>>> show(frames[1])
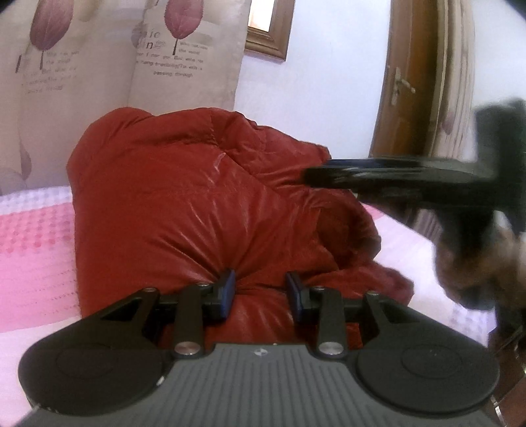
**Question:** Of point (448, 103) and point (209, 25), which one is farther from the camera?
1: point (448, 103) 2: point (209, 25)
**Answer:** 1

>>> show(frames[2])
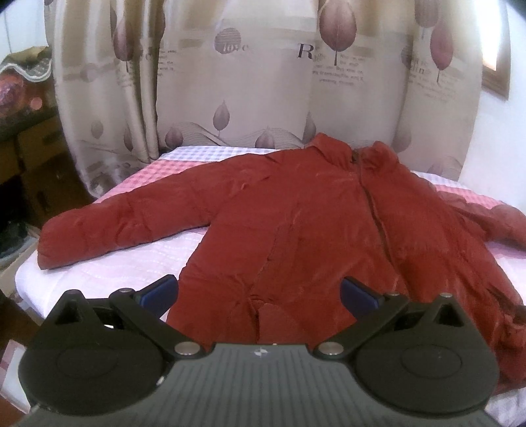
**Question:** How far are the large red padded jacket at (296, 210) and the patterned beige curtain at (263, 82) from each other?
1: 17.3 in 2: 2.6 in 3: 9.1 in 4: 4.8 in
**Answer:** 1

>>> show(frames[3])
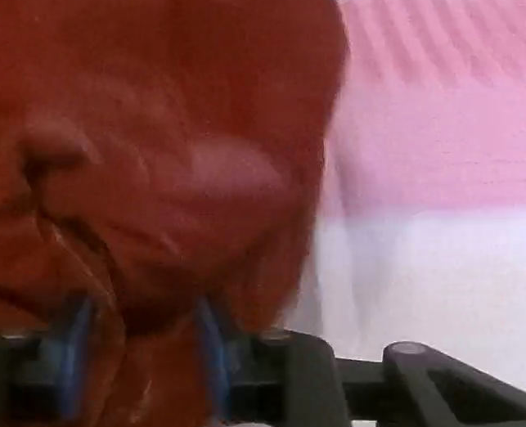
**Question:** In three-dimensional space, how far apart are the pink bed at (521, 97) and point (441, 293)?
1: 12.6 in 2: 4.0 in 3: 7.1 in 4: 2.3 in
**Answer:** 3

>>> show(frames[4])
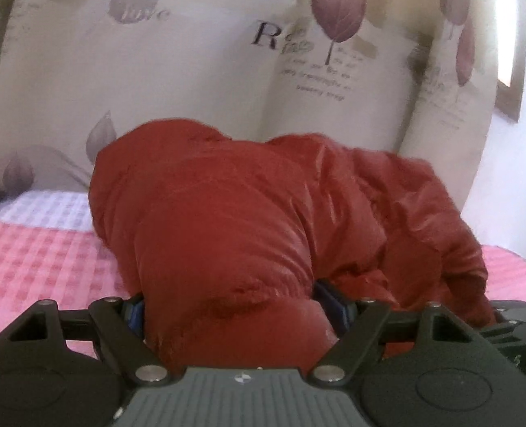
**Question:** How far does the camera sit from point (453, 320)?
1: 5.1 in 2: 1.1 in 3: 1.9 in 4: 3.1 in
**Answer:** 4

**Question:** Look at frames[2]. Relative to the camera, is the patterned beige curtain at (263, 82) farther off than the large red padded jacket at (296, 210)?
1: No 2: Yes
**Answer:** 2

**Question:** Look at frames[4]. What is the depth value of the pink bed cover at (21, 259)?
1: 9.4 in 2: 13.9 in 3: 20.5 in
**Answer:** 1

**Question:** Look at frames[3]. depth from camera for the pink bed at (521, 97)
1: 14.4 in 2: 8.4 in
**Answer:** 1

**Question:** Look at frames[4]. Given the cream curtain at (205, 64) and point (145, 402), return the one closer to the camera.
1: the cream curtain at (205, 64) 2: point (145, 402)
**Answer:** 2

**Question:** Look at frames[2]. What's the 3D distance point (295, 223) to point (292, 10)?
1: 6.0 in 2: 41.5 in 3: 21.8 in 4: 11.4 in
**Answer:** 3

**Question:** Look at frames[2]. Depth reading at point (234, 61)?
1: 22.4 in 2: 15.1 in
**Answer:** 1

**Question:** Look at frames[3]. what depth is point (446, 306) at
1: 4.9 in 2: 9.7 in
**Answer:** 2

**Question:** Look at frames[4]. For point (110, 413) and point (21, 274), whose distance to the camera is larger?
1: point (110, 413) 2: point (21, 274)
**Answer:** 2

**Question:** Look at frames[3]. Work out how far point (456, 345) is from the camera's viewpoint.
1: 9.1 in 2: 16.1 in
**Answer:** 1

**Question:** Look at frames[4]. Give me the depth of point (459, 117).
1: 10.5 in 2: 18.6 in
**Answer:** 2

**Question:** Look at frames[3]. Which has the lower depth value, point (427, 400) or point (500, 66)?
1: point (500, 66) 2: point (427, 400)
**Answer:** 2

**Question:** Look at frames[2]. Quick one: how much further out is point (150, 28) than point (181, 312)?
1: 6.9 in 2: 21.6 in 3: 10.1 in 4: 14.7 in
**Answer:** 3

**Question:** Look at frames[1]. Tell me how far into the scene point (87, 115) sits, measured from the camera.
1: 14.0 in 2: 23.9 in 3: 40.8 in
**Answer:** 1

